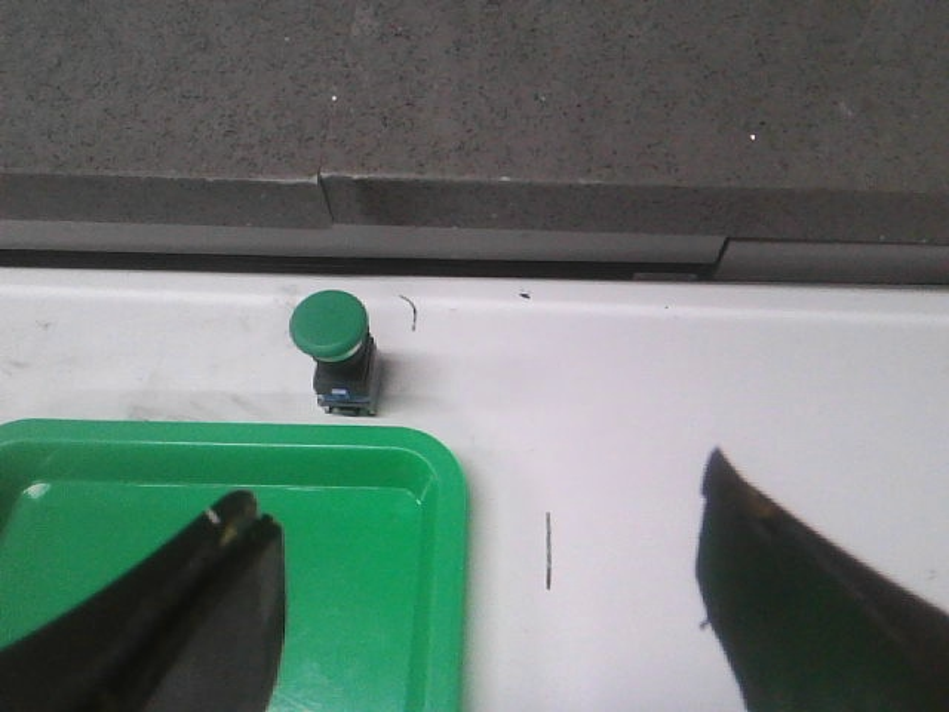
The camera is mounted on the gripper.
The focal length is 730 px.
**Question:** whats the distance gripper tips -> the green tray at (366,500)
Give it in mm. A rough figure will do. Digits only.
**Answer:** 276

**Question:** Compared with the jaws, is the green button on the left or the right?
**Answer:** left

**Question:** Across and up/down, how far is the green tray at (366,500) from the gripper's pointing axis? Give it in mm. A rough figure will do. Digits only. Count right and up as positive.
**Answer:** (-58, -142)

